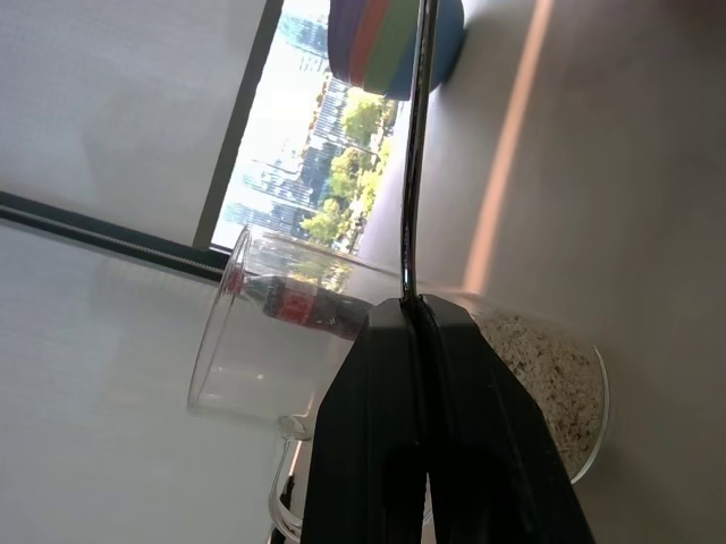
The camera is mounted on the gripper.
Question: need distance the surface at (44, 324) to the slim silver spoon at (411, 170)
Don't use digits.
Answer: Eighty-five centimetres.

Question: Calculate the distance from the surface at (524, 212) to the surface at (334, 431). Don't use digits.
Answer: Nineteen centimetres.

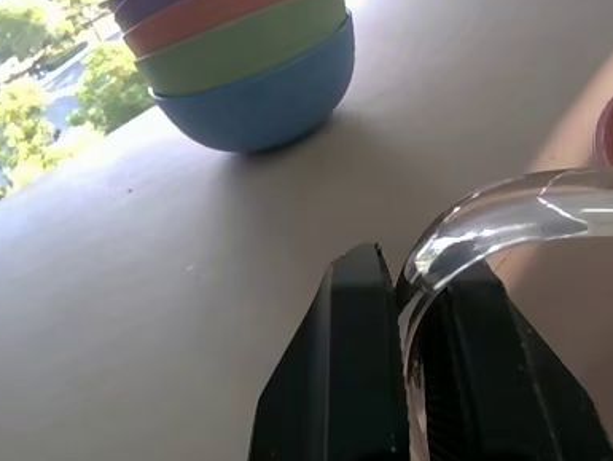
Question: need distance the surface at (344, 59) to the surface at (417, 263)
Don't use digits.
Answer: Twenty-nine centimetres.

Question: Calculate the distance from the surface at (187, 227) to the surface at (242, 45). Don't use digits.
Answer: Ten centimetres.

